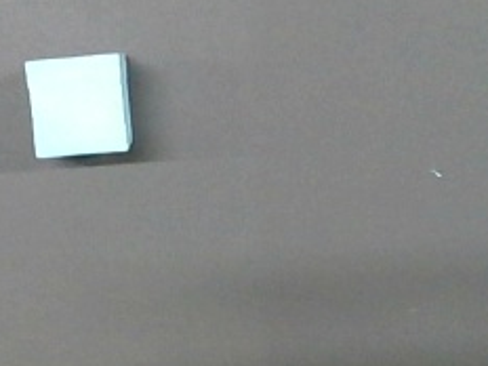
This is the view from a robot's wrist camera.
Seen from the camera, the light blue block lies at a depth of 499mm.
Measured across, the light blue block comes to 58mm.
